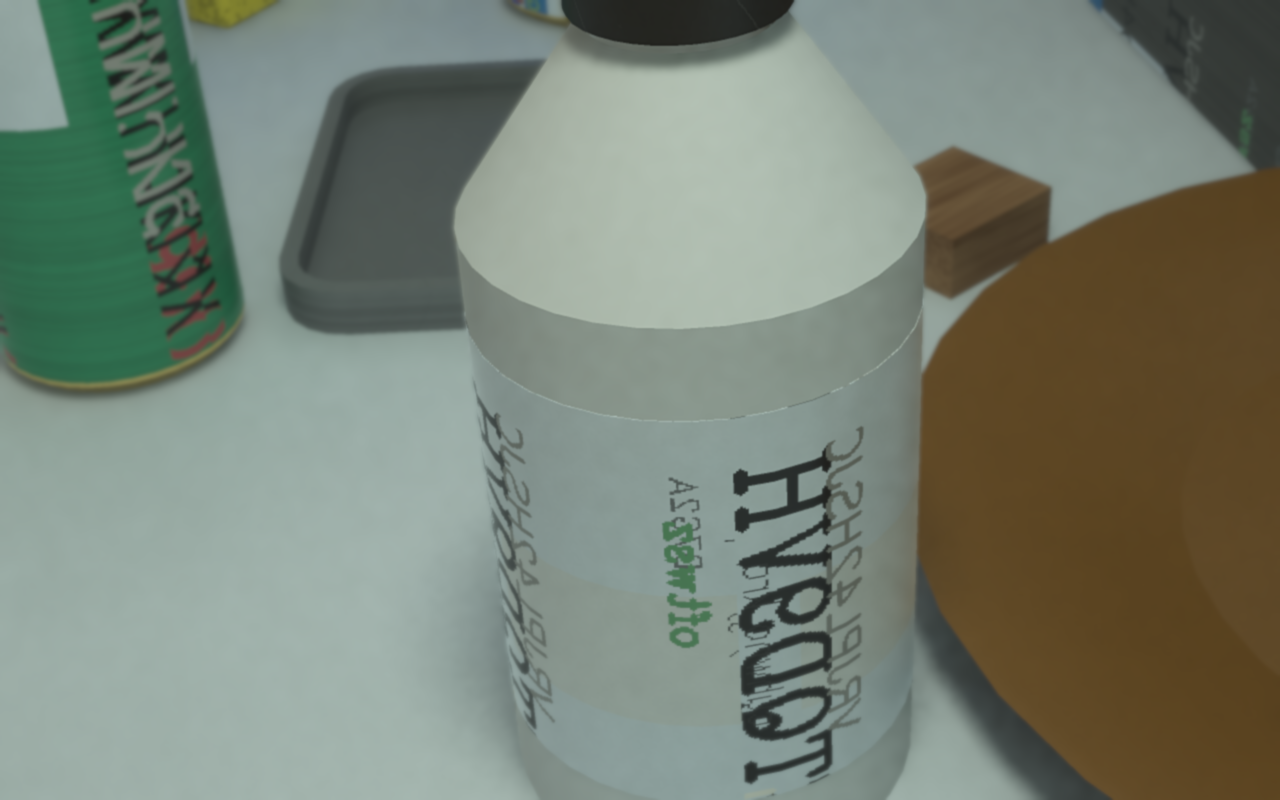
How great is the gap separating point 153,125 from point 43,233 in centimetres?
3.1

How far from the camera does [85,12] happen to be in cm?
36.3

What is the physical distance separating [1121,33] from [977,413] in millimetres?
205

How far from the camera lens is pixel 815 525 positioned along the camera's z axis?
259mm

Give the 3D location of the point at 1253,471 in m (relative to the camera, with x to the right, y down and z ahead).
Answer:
(0.113, 0.013, 0.359)

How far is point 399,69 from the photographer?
20.06 inches

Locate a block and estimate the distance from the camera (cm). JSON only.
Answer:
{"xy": [978, 219], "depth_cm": 41.9}

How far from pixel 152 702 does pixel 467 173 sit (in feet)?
0.607

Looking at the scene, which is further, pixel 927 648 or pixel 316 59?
pixel 316 59

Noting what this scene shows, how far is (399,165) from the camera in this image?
0.482 m

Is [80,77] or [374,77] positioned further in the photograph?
[374,77]

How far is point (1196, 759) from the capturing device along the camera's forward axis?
28.7cm

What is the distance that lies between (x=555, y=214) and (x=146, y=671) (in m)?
0.139

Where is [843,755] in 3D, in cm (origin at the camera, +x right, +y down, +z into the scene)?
(3.0, 5.2, 28.7)

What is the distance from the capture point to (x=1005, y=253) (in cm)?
42.8

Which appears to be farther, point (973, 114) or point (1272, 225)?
point (973, 114)

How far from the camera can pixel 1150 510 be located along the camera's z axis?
348 millimetres

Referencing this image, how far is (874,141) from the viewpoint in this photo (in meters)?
0.253
